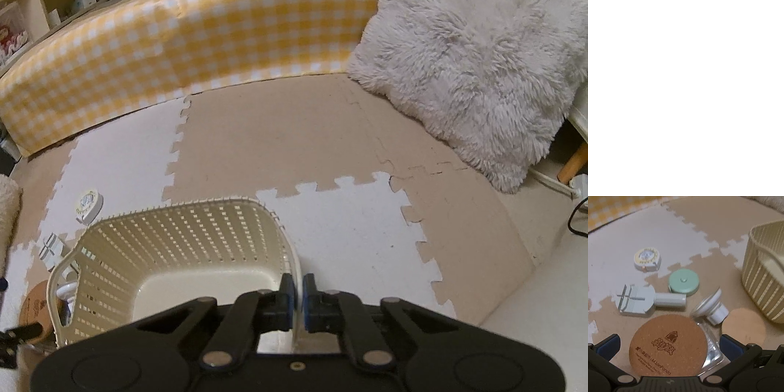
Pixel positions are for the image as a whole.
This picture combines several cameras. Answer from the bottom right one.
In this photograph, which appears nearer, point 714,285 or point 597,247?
point 714,285

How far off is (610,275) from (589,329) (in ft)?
0.379

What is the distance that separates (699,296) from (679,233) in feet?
0.574

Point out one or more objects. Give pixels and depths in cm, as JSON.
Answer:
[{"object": "basket", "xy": [776, 294], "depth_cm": 16.0}]

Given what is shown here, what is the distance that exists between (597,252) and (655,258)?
0.170 metres

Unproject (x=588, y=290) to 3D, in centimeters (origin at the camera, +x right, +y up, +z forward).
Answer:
(-18.9, 0.9, 25.0)

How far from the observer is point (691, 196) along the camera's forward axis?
463 mm

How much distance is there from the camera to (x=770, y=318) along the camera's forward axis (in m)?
0.197

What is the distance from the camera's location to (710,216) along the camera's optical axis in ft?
1.240

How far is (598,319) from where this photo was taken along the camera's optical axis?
0.217m

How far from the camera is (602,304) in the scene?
0.233m

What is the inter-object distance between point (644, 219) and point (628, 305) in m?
0.284

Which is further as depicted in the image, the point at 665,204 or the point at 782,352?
the point at 665,204

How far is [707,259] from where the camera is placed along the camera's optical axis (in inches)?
11.15

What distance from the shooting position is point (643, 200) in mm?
393

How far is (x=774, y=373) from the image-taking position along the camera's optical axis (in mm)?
58

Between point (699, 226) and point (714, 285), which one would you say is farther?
point (699, 226)

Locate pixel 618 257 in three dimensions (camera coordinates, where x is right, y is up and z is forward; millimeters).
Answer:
(-145, 82, 296)
